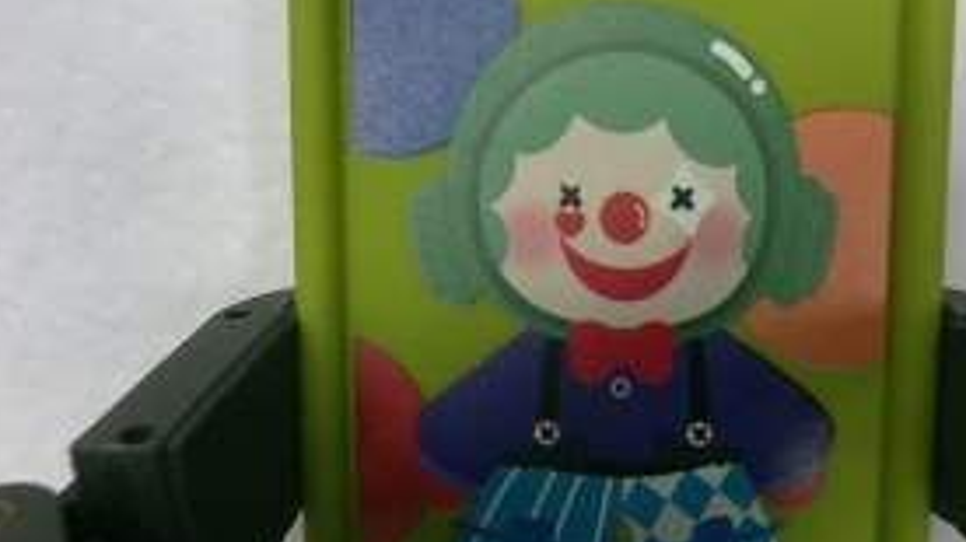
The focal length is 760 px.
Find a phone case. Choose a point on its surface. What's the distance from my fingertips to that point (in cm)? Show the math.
Where the fingertips would meet: at (610, 327), depth ≈ 11.4 cm
Phone case: at (621, 40), depth ≈ 7.9 cm
Ahead = object depth - fingertip depth = 7.9 - 11.4 = -3.5 cm
Right of the fingertips ≈ -0.2 cm
Down from the fingertips ≈ -3.2 cm
Distance = sqrt(ahead^2 + right^2 + down^2) = sqrt((-3.5)^2 + (-0.2)^2 + (-3.2)^2) = 4.7 cm
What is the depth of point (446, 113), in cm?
8.0
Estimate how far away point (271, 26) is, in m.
0.100
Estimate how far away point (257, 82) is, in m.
0.100
